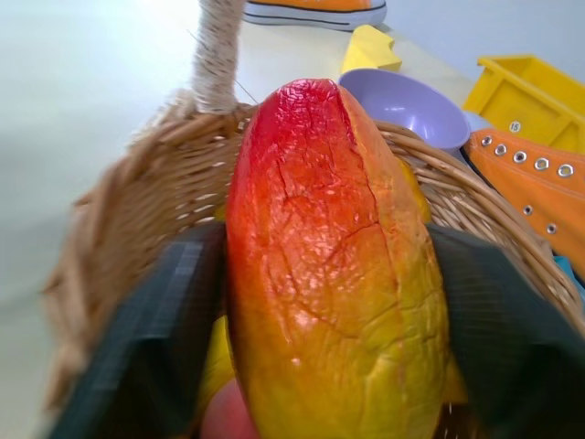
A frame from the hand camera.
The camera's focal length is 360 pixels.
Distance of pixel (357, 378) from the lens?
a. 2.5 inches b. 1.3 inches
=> a
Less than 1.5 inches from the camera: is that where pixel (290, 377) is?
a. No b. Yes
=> a
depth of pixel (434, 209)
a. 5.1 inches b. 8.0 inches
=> b
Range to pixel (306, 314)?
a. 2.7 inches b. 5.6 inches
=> a
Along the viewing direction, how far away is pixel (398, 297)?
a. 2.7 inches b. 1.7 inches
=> a
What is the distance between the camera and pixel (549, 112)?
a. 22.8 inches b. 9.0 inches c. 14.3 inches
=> c
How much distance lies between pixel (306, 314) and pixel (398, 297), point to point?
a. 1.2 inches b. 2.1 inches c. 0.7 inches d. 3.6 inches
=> c
